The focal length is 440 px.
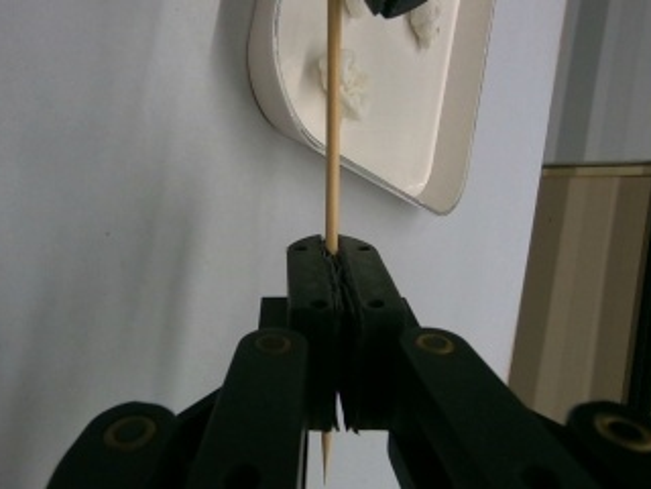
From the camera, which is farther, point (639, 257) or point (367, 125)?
point (639, 257)

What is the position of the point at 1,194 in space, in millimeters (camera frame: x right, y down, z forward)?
(-66, -10, 85)

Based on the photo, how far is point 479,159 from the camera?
30.3cm

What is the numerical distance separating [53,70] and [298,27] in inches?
3.29

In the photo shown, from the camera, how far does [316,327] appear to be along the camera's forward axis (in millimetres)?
77

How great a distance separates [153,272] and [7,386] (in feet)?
0.135

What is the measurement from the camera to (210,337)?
0.133 m

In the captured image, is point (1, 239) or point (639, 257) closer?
point (1, 239)

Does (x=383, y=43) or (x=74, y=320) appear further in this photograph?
(x=383, y=43)

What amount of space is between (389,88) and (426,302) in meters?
0.121

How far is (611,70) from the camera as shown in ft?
4.088

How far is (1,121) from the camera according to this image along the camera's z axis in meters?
0.083

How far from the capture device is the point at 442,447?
2.23 inches

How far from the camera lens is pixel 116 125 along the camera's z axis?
103mm

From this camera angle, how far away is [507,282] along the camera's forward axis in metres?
0.386

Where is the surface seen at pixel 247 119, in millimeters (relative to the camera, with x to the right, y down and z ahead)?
(-25, -39, 137)

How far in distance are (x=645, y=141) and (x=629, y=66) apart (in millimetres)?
210
